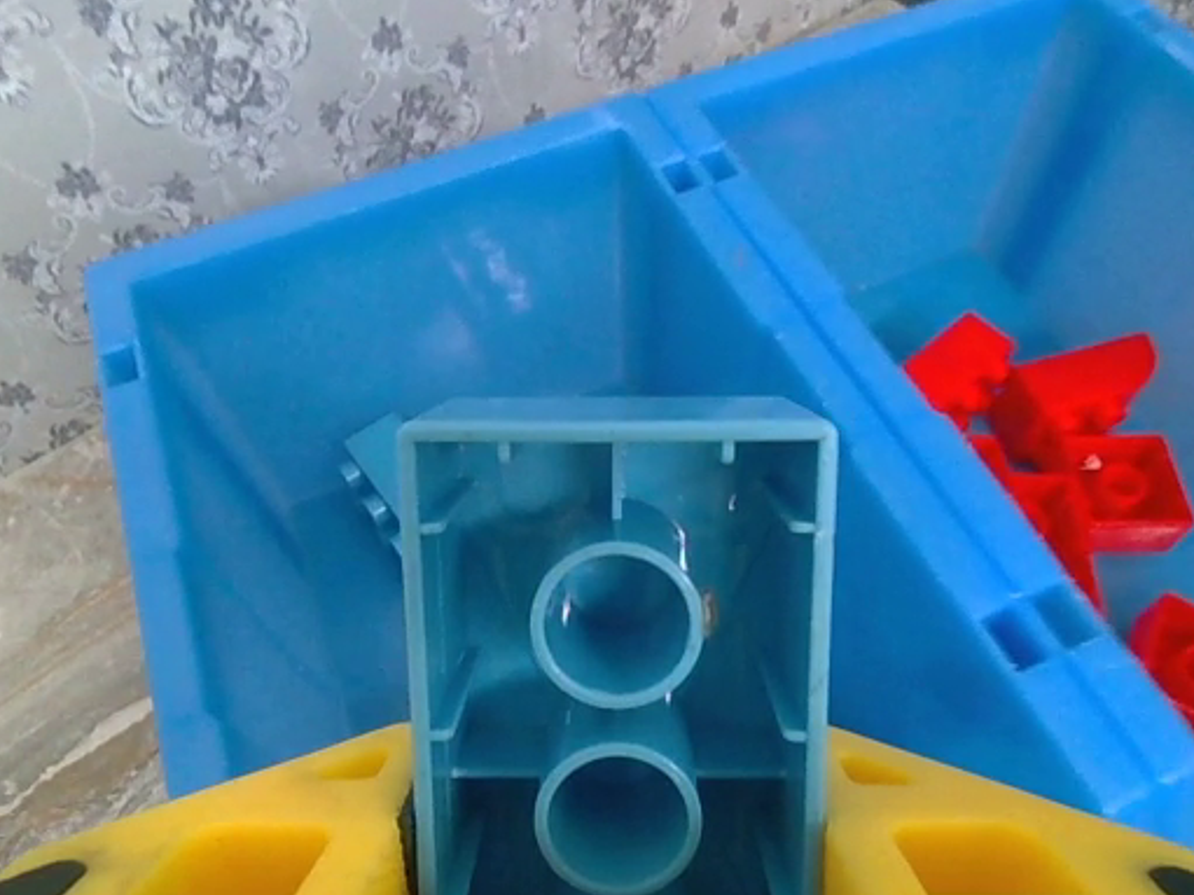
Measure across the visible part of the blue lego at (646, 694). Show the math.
Physical size ≈ 3.2 cm
Edges: (414, 694), (825, 694)
Size in pixels = 825 - 414 = 411 px
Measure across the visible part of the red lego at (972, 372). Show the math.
Physical size ≈ 2.7 cm
Edges: (937, 338), (995, 395)
Size in pixels = √((995 - 937)² + (395 - 338)²) = 81 px
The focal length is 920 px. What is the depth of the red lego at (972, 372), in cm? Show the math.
Distance = focal length · physical size / size in pixels = 920 · 2.7 / 81 = 30.7 cm
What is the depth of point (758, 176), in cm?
27.9
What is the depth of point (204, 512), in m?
0.210
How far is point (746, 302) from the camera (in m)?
0.211
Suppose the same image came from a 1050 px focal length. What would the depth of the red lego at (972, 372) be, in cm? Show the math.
Distance = focal length · physical size / size in pixels = 1050 · 2.7 / 81 = 35.0 cm
